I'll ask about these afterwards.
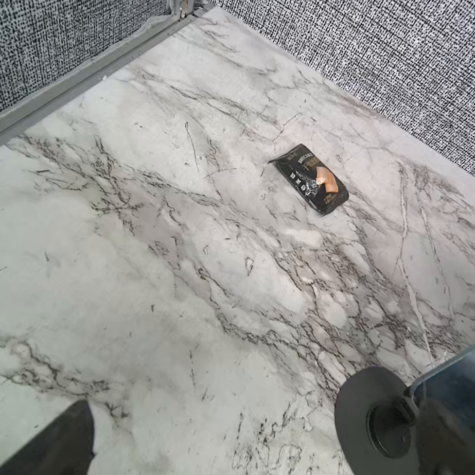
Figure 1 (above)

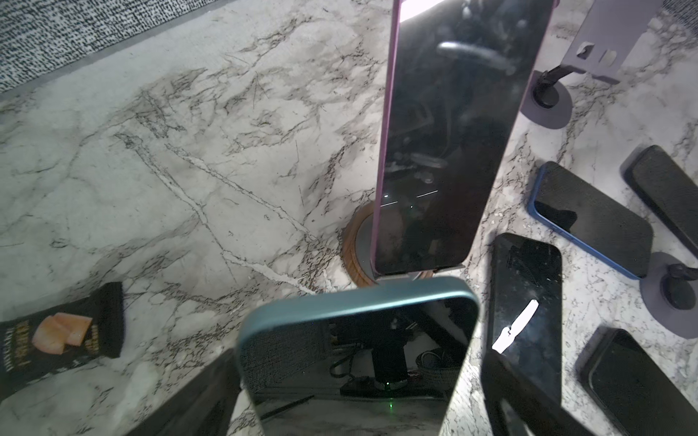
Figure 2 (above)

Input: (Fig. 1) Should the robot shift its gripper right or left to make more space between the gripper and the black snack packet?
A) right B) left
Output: B) left
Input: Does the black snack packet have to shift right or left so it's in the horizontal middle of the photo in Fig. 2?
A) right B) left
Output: A) right
